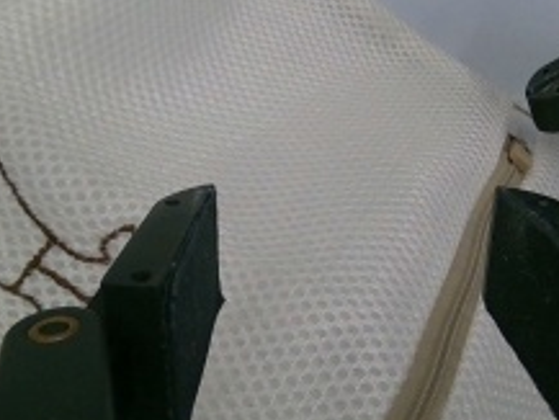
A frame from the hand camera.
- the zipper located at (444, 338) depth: 184 millimeters.
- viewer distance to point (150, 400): 79 millimeters.
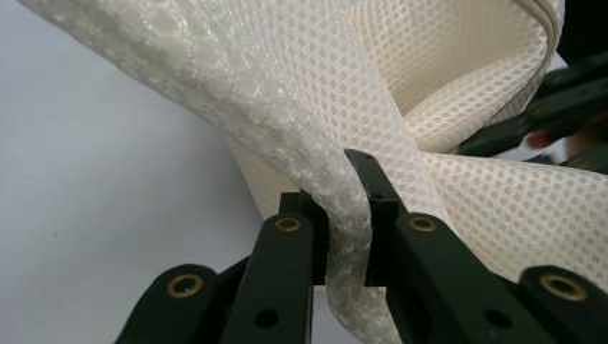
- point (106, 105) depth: 194 millimeters.
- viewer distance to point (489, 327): 48 millimeters.
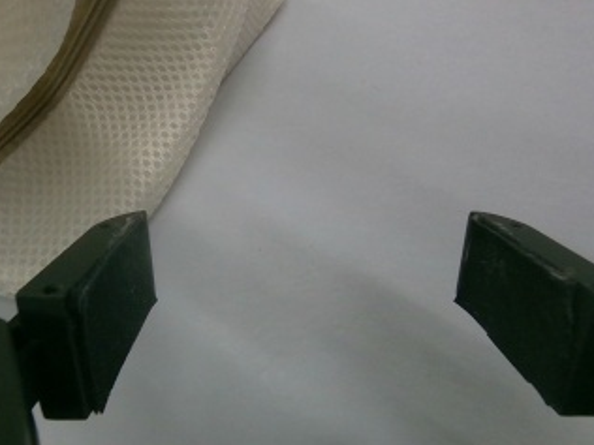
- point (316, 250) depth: 147 millimeters.
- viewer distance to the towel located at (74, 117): 180 millimeters.
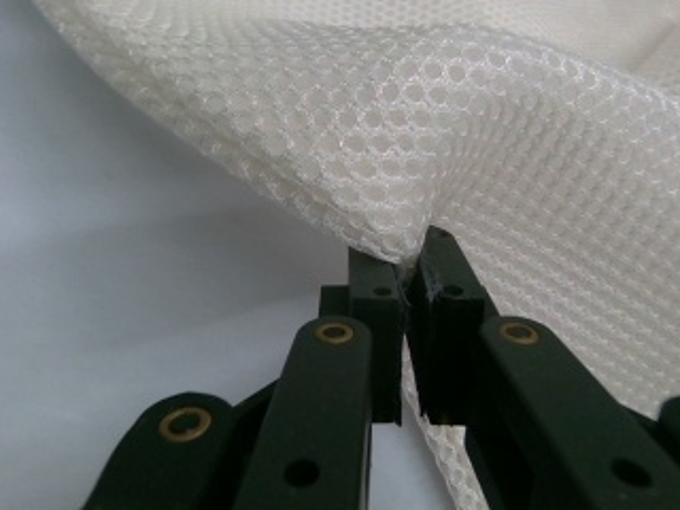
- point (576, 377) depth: 65 millimeters.
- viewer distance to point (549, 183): 138 millimeters.
